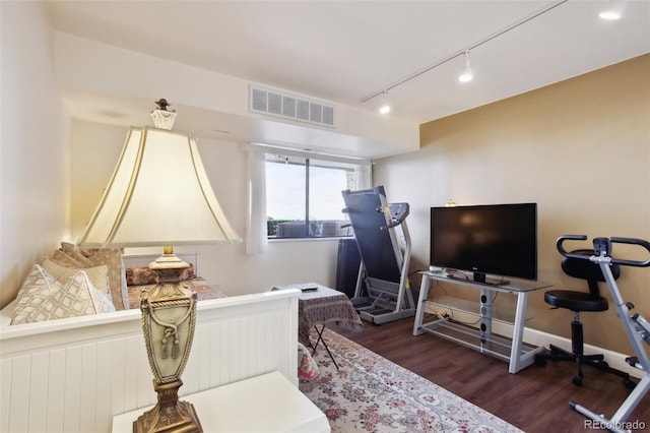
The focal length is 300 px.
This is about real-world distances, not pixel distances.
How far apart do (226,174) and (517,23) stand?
10.8ft

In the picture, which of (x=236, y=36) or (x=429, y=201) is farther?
(x=429, y=201)

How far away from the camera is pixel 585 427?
6.07ft

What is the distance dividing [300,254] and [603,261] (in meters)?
3.29

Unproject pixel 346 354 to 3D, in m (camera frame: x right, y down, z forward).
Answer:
(0.21, 1.29, 2.81)

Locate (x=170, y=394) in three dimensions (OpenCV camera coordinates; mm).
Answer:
(-459, 528, 885)

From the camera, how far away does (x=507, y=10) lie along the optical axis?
1938mm

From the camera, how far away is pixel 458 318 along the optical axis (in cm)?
366

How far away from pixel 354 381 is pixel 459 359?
3.52 ft

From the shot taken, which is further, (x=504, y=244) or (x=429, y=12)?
(x=504, y=244)

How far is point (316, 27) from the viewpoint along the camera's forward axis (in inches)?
83.3

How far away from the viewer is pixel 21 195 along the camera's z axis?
1.47m

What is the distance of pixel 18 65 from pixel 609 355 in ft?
14.6

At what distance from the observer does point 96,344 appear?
1.02 m

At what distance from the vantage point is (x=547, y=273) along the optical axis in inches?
116

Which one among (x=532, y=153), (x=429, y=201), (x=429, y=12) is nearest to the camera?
(x=429, y=12)

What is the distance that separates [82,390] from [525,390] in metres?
2.72

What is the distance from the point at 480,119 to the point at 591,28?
56.7 inches

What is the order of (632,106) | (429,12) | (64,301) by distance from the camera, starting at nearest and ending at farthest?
(64,301) < (429,12) < (632,106)

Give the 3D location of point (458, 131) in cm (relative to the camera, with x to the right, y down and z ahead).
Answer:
(168, -107, 377)

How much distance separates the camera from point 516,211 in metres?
2.72

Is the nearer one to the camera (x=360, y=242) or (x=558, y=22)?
(x=558, y=22)

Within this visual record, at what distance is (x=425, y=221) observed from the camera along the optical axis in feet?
13.8
